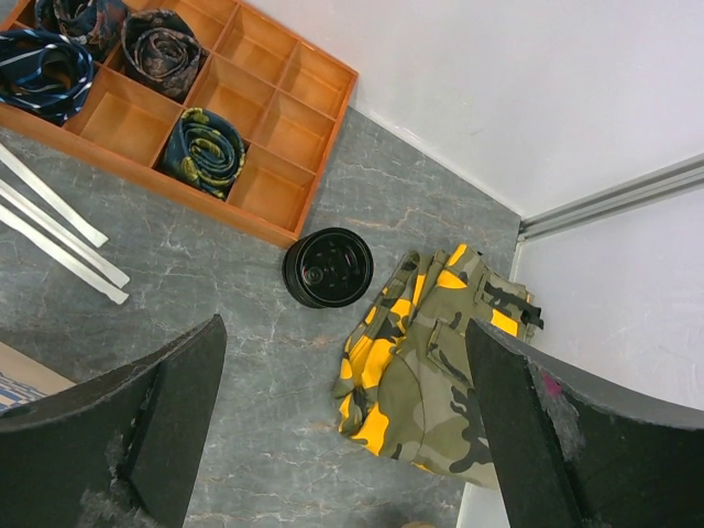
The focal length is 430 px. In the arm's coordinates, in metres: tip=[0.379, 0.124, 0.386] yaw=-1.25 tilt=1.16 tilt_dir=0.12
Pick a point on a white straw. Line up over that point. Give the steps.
White straw: pixel (50, 193)
Spot straight below the gripper: (205, 361)
Gap right in the image ≈ -0.169 m
Gap up in the image ≈ 0.167 m
Image right, in the arm's axes = (cos(yaw), sin(yaw)) = (cos(-1.25), sin(-1.25)) = (0.315, -0.949)
Image up, in the arm's axes = (-sin(yaw), cos(yaw)) = (0.949, 0.315)
Move = gap right · image right + gap up · image up = -0.169 · (0.315, -0.949) + 0.167 · (0.949, 0.315) = (0.105, 0.213) m
Target = tip + move = (0.379, 0.124) + (0.105, 0.213) = (0.484, 0.337) m
Distance to move = √(0.105² + 0.213²) = 0.237 m
Lined up before moving (within 0.02 m)? 0.237 ≥ 0.02, so no
